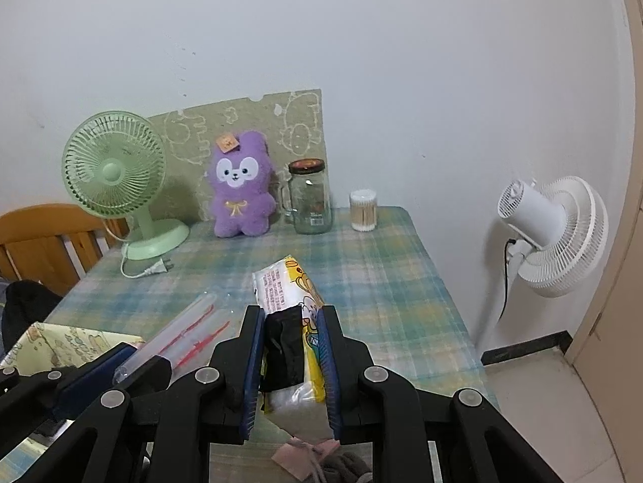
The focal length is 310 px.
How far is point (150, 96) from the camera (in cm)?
61.9
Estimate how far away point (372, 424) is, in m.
0.064
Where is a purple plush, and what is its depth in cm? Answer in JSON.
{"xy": [242, 203], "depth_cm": 61.8}
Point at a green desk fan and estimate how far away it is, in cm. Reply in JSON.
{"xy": [114, 162], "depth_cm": 48.6}
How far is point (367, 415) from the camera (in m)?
0.067
